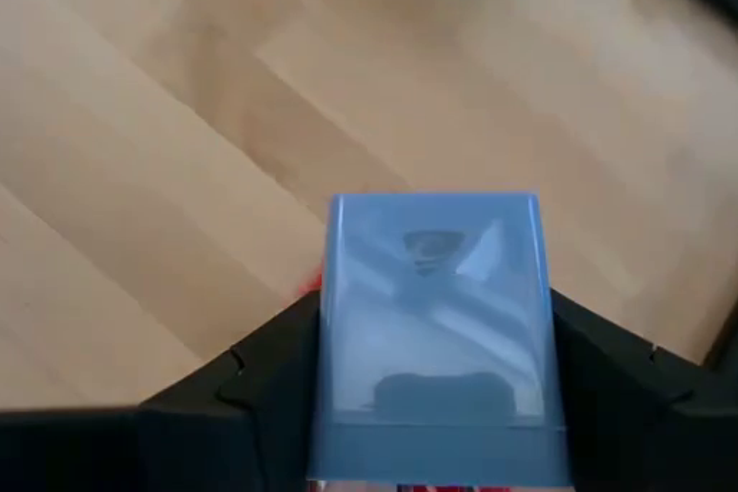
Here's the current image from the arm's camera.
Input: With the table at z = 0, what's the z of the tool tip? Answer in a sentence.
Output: The tips are 14.2 cm up.
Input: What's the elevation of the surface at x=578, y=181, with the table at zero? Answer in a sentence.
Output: It's 0.0 cm up.
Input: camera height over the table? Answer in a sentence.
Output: The camera is at 25.0 cm.
